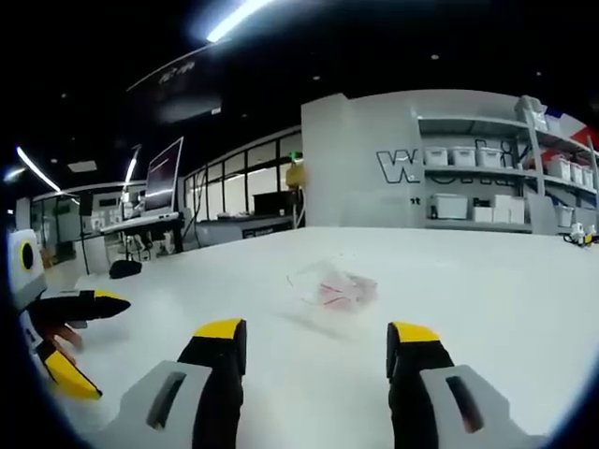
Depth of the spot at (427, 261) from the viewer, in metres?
approx. 0.378 m
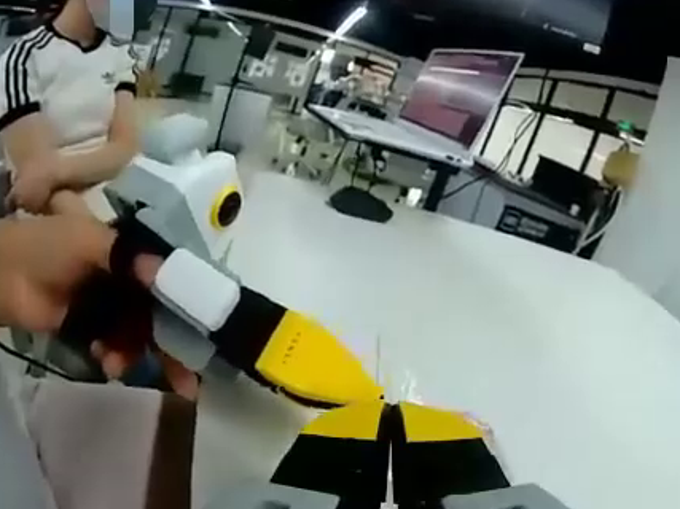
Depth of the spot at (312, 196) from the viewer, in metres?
approx. 0.549 m
